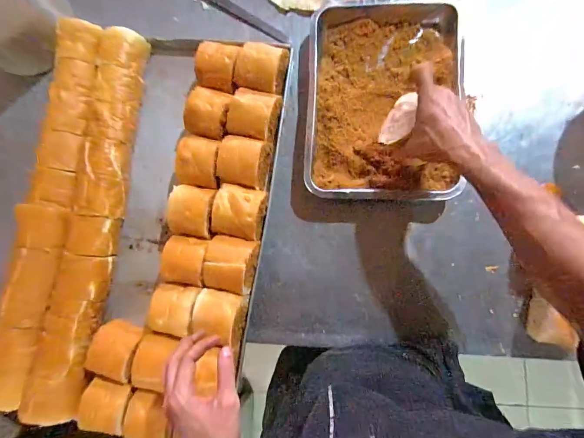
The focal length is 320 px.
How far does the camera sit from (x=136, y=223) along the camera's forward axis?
0.61m

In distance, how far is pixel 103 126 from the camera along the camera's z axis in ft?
1.85

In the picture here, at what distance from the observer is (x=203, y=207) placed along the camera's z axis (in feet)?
1.70

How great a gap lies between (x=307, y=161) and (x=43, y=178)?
1.564 feet

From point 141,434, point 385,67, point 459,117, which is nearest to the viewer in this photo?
point 459,117

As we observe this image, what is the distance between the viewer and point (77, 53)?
59.8 centimetres

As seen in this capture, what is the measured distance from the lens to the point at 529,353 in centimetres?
49.7

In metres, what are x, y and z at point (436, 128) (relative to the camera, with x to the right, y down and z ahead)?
(0.179, -0.112, 0.392)

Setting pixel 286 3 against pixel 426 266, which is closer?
pixel 426 266

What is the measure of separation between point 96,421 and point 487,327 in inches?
25.71

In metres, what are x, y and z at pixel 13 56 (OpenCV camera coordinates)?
(-0.573, -0.335, 0.652)

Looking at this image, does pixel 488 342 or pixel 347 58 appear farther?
pixel 347 58

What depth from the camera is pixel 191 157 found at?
0.54 m

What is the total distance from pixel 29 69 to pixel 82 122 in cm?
25.0

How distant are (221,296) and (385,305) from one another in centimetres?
27.1

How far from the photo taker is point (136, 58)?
606 mm

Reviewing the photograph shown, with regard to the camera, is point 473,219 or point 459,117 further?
point 473,219

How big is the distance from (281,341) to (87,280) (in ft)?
1.13

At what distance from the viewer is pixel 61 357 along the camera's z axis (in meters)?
0.53

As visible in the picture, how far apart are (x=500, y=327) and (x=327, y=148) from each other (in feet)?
1.34

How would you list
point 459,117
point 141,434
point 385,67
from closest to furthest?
point 459,117 < point 141,434 < point 385,67

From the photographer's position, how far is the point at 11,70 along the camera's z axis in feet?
2.21

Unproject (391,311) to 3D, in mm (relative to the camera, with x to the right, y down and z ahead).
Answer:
(165, 154, 528)
